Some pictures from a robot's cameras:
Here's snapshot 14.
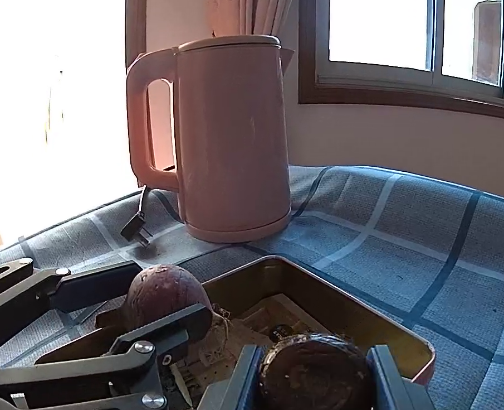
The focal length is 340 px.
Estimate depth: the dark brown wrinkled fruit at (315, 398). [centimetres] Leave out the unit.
8.7
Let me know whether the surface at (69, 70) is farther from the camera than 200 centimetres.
nope
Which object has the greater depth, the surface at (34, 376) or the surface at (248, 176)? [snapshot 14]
surface at (248, 176)
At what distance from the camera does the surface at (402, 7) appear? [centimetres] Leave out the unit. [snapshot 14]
114.5
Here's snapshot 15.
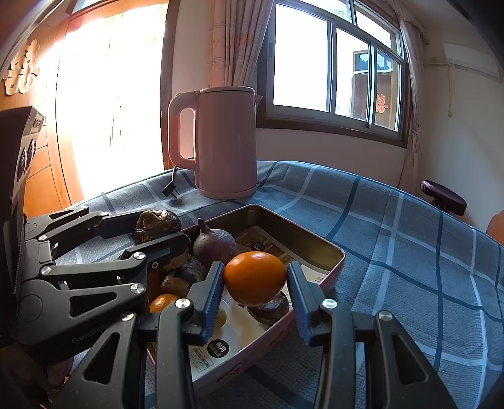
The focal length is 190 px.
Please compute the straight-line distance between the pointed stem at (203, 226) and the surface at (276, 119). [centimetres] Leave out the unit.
107.7
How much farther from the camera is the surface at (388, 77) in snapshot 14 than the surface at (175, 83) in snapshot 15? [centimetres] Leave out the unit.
41.0
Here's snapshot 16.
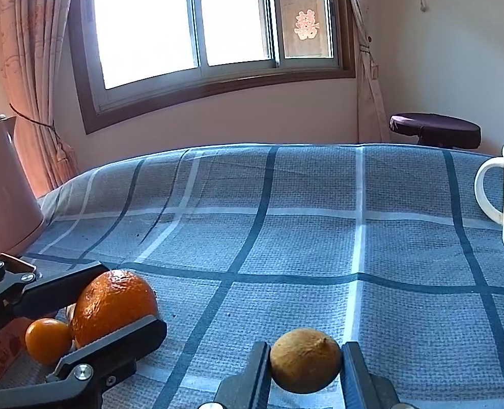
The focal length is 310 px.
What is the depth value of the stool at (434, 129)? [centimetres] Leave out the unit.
159.5
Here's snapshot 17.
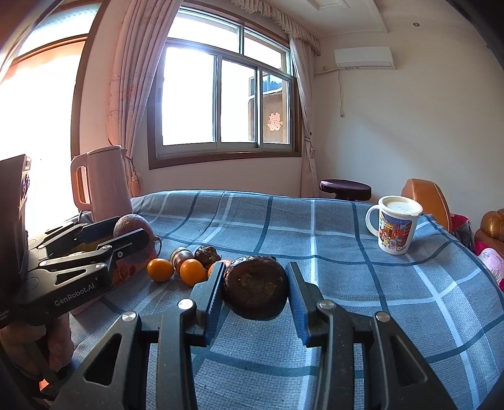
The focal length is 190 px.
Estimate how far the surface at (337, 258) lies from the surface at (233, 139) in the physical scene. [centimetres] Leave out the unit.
166.1
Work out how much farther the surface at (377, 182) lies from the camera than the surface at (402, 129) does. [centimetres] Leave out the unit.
44.5
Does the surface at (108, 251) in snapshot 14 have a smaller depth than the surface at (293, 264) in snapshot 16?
nope
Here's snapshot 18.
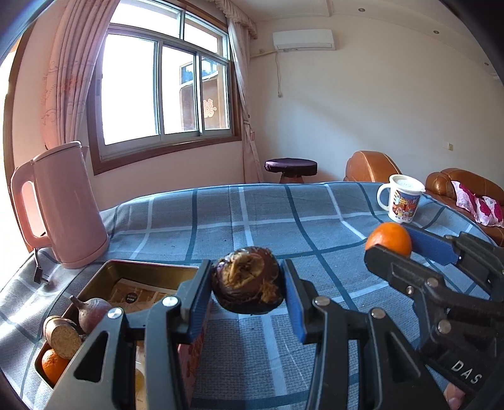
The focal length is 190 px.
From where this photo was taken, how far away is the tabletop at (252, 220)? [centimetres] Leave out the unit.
38.4
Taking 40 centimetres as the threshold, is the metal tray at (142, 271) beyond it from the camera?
nope
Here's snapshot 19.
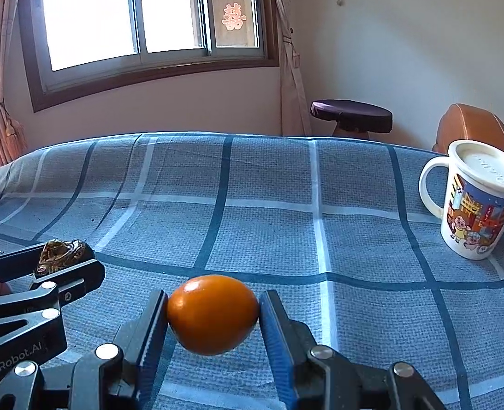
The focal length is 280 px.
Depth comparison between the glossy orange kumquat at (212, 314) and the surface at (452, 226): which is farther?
surface at (452, 226)
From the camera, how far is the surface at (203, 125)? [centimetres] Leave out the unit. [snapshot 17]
145.9
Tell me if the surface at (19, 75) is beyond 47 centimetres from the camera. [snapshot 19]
yep
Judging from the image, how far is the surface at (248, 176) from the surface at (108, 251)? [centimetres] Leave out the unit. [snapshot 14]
18.9
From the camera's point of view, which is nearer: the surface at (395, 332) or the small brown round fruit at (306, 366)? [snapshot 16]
small brown round fruit at (306, 366)
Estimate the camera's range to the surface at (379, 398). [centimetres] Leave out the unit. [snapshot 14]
8.1
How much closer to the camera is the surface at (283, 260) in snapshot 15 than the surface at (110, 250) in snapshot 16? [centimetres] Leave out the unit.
10.3
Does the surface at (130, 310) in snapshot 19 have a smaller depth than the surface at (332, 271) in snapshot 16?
yep
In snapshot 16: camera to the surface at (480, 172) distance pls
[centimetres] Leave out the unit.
24.3
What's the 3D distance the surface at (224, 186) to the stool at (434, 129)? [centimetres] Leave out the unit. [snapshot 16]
169.4
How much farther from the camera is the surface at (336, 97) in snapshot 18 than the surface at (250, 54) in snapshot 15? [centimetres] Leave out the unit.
114.9
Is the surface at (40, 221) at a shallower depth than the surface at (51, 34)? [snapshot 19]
yep
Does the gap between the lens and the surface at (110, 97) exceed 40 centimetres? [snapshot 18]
yep
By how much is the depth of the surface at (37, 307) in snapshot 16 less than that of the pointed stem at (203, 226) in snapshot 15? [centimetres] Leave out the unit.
8.4
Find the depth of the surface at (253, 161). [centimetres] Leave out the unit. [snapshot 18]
239.8
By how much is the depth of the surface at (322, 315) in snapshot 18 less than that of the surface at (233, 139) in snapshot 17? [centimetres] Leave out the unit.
165.7
